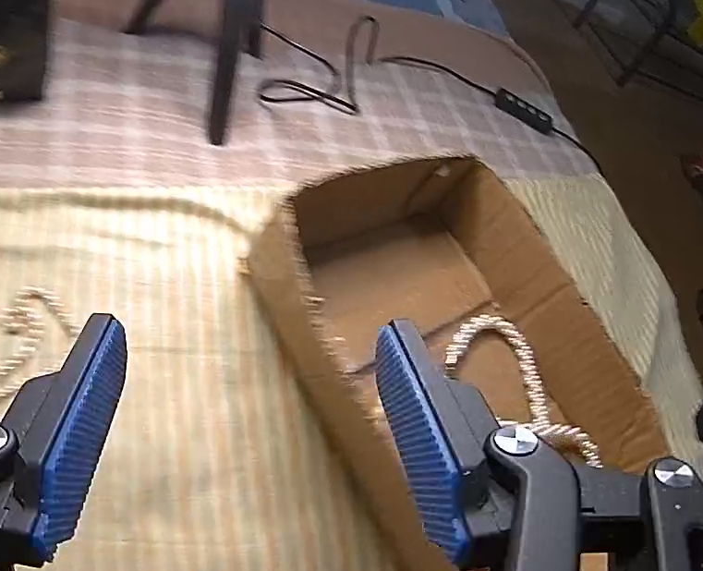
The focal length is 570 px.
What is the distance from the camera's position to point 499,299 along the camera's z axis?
15.16 inches

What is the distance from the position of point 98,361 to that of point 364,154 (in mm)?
350

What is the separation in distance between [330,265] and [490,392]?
129mm

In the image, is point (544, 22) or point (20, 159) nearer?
point (20, 159)

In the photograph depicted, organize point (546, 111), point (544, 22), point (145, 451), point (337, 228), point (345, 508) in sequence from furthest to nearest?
point (544, 22) > point (546, 111) > point (337, 228) > point (345, 508) > point (145, 451)

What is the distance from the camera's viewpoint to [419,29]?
1.878ft

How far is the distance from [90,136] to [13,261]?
10.6 cm

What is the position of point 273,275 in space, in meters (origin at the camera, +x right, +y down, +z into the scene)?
(-0.038, -0.005, 0.281)

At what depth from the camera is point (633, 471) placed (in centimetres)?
33.0

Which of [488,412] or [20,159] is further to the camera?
[20,159]

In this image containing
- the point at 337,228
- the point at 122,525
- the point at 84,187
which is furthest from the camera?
the point at 337,228

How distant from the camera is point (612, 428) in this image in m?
0.340

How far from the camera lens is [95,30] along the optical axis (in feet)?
1.211

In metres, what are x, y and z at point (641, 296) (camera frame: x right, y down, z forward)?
(0.266, 0.020, 0.474)

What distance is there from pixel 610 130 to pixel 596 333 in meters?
1.380

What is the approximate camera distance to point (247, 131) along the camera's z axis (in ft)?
1.258

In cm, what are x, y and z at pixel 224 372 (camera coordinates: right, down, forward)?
(-6.4, 4.6, 28.5)

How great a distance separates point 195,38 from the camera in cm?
41.3

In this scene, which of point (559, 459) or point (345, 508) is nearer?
point (559, 459)

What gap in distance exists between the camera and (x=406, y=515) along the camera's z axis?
0.243m

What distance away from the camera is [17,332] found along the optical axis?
9.53 inches

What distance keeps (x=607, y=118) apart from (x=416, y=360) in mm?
1688

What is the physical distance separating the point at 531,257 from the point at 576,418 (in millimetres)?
114
